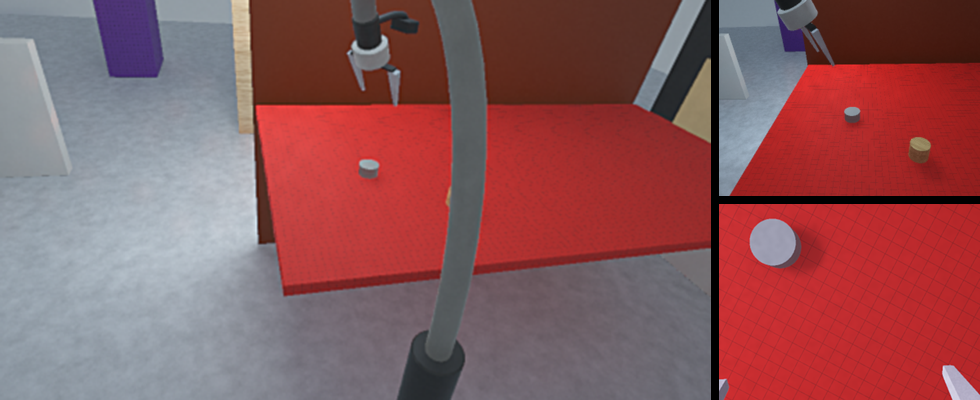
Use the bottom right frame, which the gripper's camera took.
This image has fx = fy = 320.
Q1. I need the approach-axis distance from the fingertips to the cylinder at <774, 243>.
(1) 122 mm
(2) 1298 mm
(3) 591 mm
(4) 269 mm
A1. (4) 269 mm

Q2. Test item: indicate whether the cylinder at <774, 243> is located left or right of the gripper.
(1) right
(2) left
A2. (2) left

